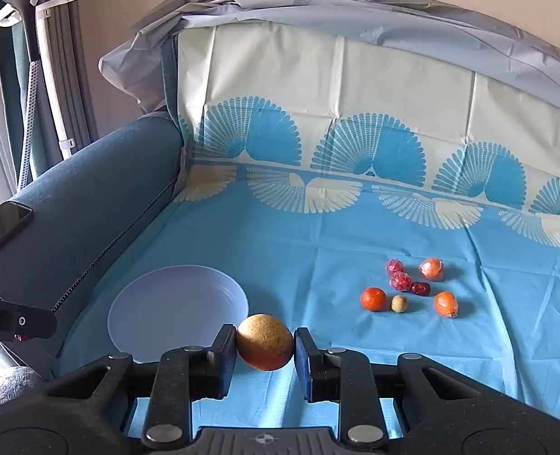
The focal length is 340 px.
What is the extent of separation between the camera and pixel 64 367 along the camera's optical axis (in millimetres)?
362

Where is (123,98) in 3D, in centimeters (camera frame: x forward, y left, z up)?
(103.7, 53.6, 46.0)

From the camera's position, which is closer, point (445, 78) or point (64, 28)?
point (445, 78)

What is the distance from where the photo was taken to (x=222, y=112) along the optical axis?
784mm

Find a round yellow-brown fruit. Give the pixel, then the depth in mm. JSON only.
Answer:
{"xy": [264, 341], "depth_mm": 129}

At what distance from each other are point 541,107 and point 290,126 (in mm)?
663

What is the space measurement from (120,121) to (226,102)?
53.8cm

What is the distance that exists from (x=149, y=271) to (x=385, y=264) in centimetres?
39.8

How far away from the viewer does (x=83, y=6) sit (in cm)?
85.0

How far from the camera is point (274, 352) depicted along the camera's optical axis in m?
0.128

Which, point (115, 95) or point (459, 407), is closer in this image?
point (459, 407)

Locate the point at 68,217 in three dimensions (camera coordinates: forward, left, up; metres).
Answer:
(0.459, 0.329, 0.022)

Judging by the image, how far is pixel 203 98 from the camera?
2.555ft

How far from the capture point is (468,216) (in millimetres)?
703

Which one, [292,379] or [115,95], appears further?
[115,95]

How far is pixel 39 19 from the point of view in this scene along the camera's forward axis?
1.985ft

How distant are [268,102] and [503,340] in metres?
0.685

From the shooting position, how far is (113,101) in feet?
3.435
